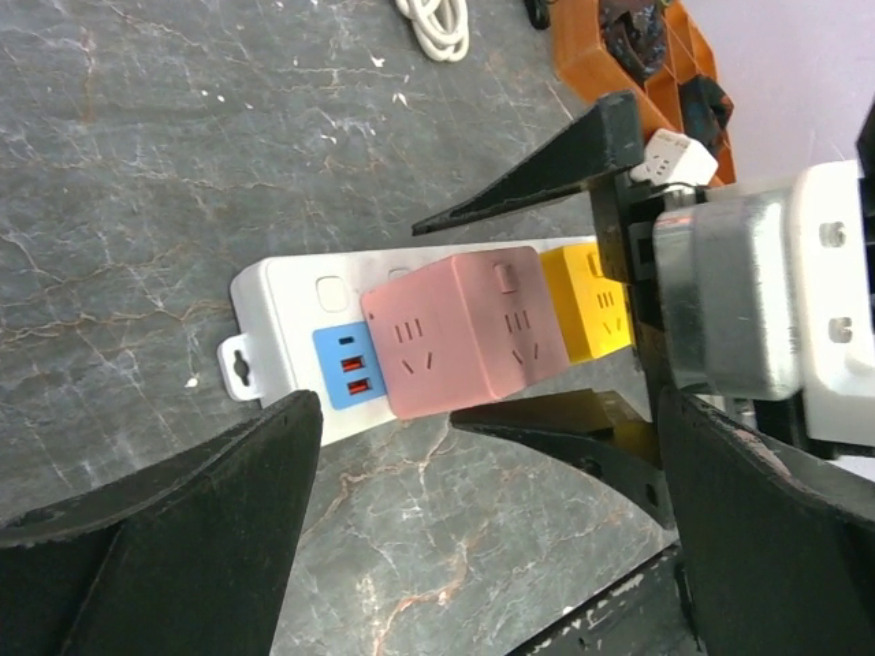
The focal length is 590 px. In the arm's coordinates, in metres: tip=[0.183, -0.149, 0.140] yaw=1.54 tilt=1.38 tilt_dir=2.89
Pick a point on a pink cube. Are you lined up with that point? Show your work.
Pink cube: pixel (462, 320)
Going straight down, the gripper lands at: (233, 466)
Offset right in the image ≈ 0.041 m
Offset up in the image ≈ 0.049 m
Image right, in the arm's axes = (cos(yaw), sin(yaw)) = (cos(1.54), sin(1.54)) = (0.031, 1.000)
Image up, in the arm's axes = (-sin(yaw), cos(yaw)) = (-1.000, 0.031)
Move = offset right × image right + offset up × image up = 0.041 × (0.031, 1.000) + 0.049 × (-1.000, 0.031) = (-0.048, 0.043) m
Goal = tip + move = (0.183, -0.149) + (-0.048, 0.043) = (0.135, -0.106) m
Length of the move = √((-0.048)² + 0.043²) = 0.064 m
Lined up (within 0.02 m)? 0.064 ≥ 0.02, so no
